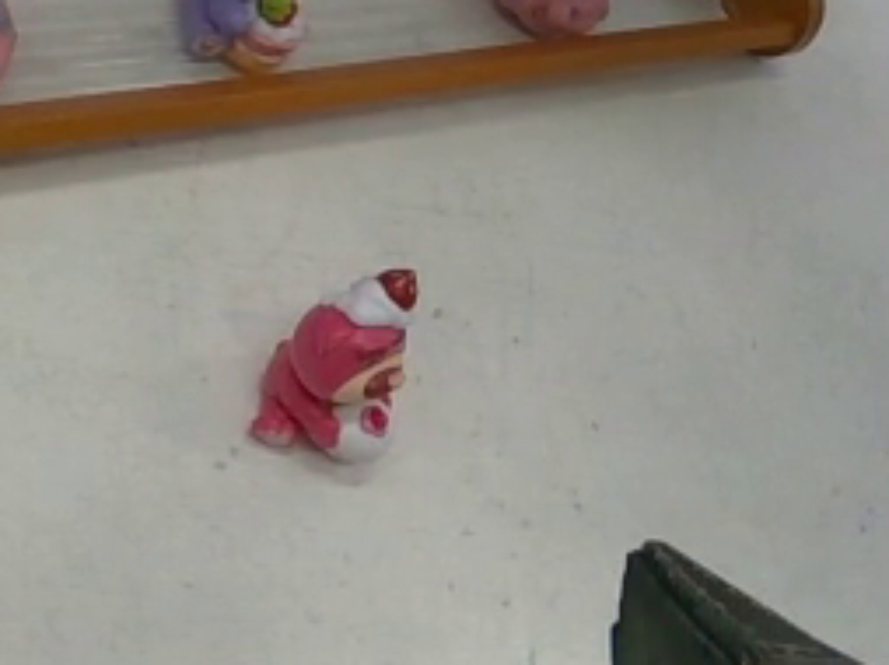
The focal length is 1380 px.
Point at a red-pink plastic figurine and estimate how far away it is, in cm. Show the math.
Pixel: (337, 372)
Edge pixels: (279, 346), (399, 370)
Size in pixels = √((399 − 279)² + (370 − 346)²) = 122 px
Real size ≈ 3.6 cm
Depth = focal length × real size ÷ size in pixels = 1380 × 3.6 ÷ 122 = 40.7 cm
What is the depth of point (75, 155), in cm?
44.4
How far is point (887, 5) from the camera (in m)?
0.68
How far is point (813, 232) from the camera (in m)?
0.59
